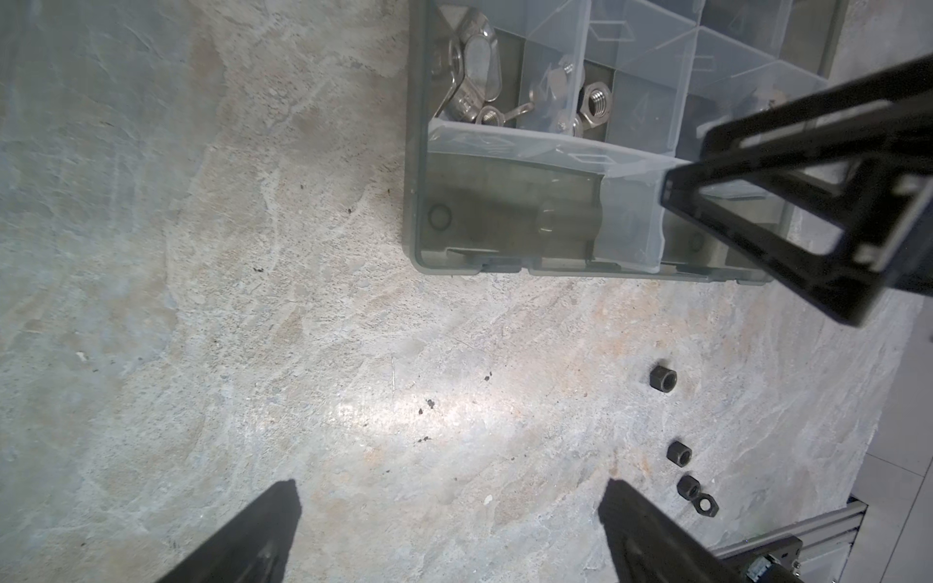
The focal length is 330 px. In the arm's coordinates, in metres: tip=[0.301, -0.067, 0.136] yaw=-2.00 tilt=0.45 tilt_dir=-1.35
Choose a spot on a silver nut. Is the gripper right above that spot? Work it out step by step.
Silver nut: at (597, 95)
Where the gripper would land: (377, 354)
Offset right in the picture ≈ 0.153 m
Offset up in the picture ≈ 0.156 m
Picture right, in the arm's axes = (cos(yaw), sin(yaw)) = (cos(-2.00), sin(-2.00)) = (-0.416, -0.909)
Picture up, in the arm's axes = (-sin(yaw), cos(yaw)) = (0.909, -0.416)
Move = offset right × picture right + offset up × picture up = 0.153 × (-0.416, -0.909) + 0.156 × (0.909, -0.416) = (0.078, -0.204) m
Target = tip + move = (0.301, -0.067) + (0.078, -0.204) = (0.379, -0.271) m
Length of the move = √(0.078² + (-0.204)²) = 0.218 m
Lined up (within 0.02 m)? 0.218 ≥ 0.02, so no
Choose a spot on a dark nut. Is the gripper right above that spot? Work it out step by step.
Dark nut: at (678, 452)
Where the gripper would land: (377, 354)
Offset right in the picture ≈ 0.302 m
Offset up in the picture ≈ -0.136 m
Picture right, in the arm's axes = (cos(yaw), sin(yaw)) = (cos(-2.00), sin(-2.00)) = (-0.416, -0.909)
Picture up, in the arm's axes = (-sin(yaw), cos(yaw)) = (0.909, -0.416)
Move = offset right × picture right + offset up × picture up = 0.302 × (-0.416, -0.909) + (-0.136) × (0.909, -0.416) = (-0.249, -0.218) m
Target = tip + move = (0.301, -0.067) + (-0.249, -0.218) = (0.052, -0.285) m
Length of the move = √((-0.249)² + (-0.218)²) = 0.331 m
Lined up (within 0.02 m)? 0.331 ≥ 0.02, so no
